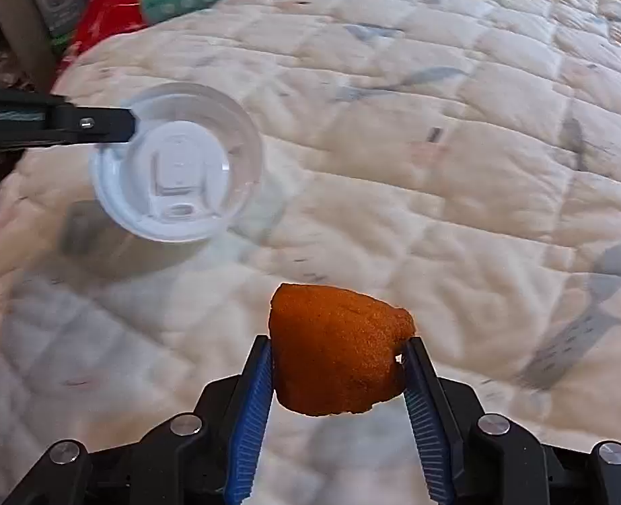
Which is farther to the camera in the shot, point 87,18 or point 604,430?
point 87,18

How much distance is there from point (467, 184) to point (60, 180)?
0.903 ft

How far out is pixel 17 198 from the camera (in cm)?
27.0

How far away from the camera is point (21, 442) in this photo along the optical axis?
0.523 ft

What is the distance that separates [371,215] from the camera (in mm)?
219

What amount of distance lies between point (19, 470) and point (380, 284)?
8.37 inches

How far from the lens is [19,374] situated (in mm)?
181

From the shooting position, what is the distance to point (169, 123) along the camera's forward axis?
0.724ft

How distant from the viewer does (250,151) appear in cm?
21.4

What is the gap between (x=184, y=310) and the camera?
0.648 feet

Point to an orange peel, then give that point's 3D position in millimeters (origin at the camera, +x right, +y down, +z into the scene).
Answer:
(336, 357), at (7, 29, 112)

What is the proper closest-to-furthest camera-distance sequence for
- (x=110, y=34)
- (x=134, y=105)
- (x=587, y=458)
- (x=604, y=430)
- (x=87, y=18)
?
1. (x=587, y=458)
2. (x=604, y=430)
3. (x=134, y=105)
4. (x=110, y=34)
5. (x=87, y=18)

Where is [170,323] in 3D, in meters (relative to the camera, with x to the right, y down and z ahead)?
(-0.069, 0.035, 0.193)

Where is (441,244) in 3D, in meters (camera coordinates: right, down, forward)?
(0.065, -0.004, 0.198)

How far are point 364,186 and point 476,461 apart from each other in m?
0.182

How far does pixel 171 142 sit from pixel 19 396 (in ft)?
0.544

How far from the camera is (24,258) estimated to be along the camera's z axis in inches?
9.07

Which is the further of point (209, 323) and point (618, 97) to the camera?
point (618, 97)
